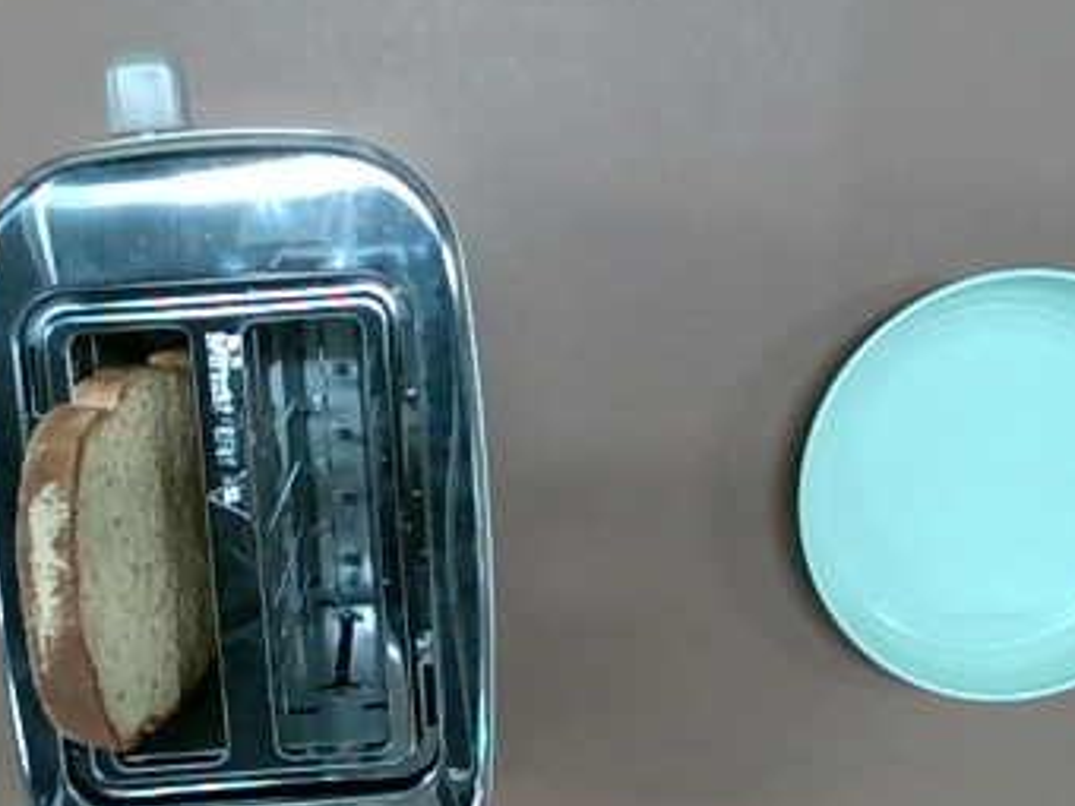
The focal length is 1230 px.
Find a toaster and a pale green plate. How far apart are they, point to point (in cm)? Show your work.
Toaster: at (320, 779), depth ≈ 39.1 cm
Pale green plate: at (1016, 463), depth ≈ 56.3 cm
Offset in the image plane ≈ 32.1 cm
Depth offset = 56.3 - 39.1 = 17.2 cm
Straight-line distance = √(offset in the image plane² + depth offset²) = √(32.1² + 17.2²) = 36.4 cm
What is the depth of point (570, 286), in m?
0.55
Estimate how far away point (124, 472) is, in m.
0.36
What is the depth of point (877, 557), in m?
0.57
